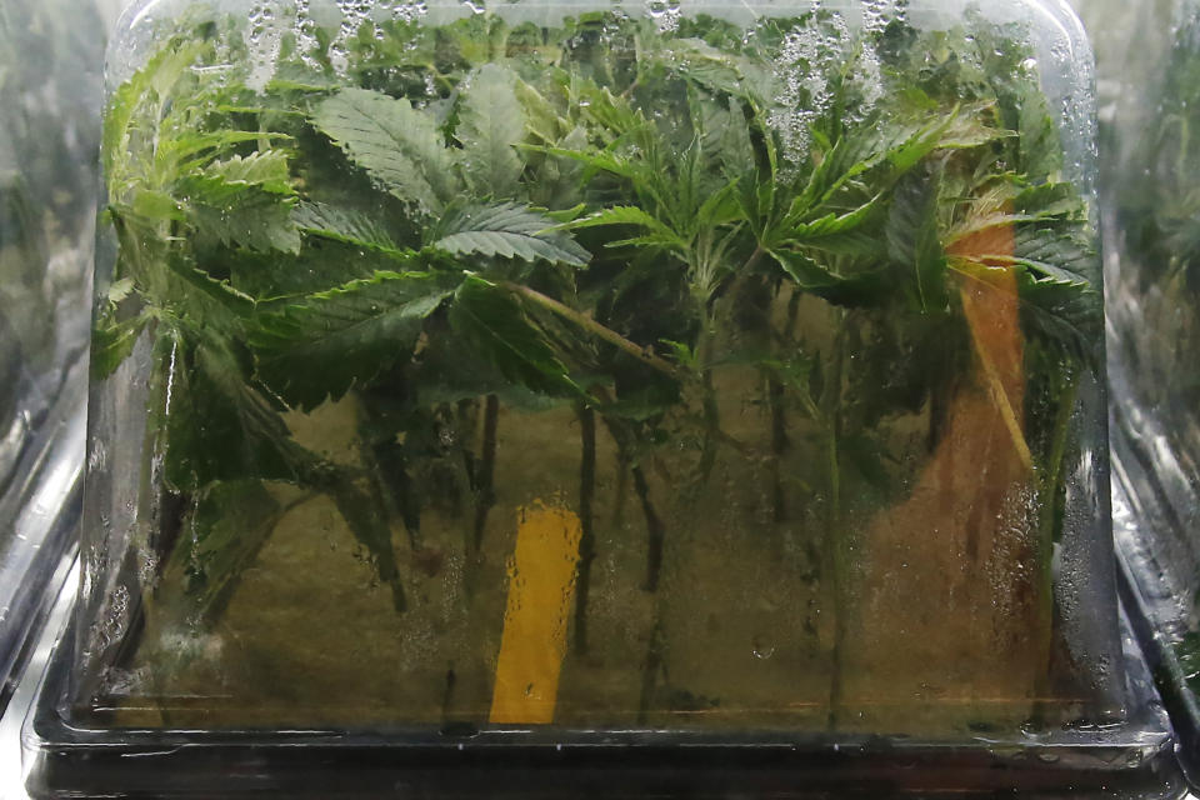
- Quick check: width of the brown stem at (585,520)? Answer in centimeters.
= 0.3
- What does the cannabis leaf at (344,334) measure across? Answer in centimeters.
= 2.4
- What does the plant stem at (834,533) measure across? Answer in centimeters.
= 0.4
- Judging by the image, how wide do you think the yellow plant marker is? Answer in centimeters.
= 1.6
